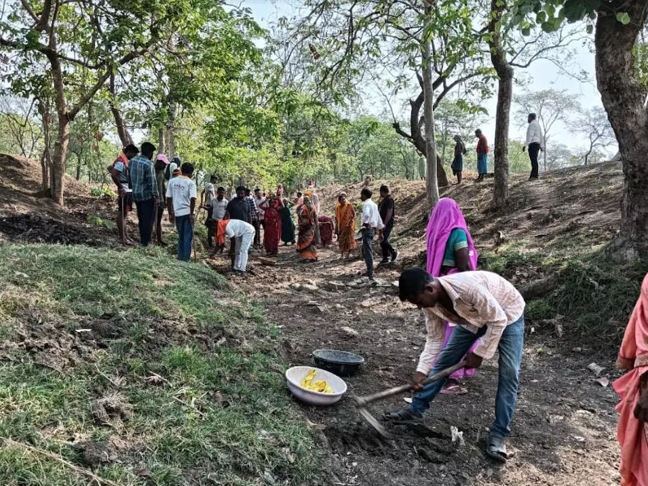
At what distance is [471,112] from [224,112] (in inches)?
200

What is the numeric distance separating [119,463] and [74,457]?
199 mm

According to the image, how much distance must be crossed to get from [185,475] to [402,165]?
42.5 m

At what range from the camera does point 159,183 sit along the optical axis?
9375mm

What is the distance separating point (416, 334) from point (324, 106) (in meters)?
3.67

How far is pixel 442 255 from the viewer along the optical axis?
12.6 feet

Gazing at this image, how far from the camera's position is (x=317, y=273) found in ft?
32.0

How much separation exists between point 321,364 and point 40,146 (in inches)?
1159

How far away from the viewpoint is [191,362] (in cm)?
326

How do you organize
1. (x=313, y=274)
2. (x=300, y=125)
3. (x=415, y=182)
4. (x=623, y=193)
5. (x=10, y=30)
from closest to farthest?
1. (x=623, y=193)
2. (x=10, y=30)
3. (x=313, y=274)
4. (x=415, y=182)
5. (x=300, y=125)

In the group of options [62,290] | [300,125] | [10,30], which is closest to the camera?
[62,290]

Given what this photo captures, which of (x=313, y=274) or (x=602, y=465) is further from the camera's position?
(x=313, y=274)

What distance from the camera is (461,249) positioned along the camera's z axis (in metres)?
3.75

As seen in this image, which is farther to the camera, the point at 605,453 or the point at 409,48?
the point at 409,48

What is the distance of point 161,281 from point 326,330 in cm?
212

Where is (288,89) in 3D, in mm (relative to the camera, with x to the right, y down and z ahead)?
(-530, -2248, 6532)

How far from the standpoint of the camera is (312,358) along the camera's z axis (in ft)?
14.8

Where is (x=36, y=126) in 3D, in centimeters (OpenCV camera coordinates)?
(-1563, -632, 2380)

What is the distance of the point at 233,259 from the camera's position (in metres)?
8.44

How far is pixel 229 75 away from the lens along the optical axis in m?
8.86

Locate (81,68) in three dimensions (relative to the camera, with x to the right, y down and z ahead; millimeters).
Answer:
(-5922, -4270, 10736)

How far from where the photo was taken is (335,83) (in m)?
7.21

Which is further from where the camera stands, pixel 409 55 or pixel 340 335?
pixel 409 55
